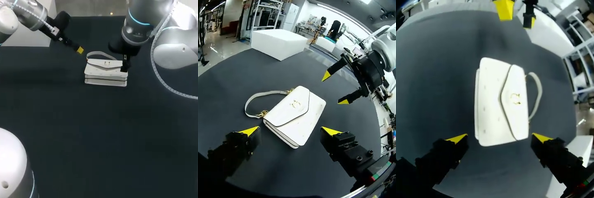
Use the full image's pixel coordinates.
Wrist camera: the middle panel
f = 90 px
| deeper object, the point at (x=286, y=77) vs the bag at (x=294, y=115) | The point at (x=286, y=77) |
| closer to viewer the point at (x=262, y=104) vs the white box at (x=277, y=43) | The point at (x=262, y=104) |
| farther from viewpoint the point at (x=289, y=114) vs the point at (x=232, y=63) | The point at (x=232, y=63) |
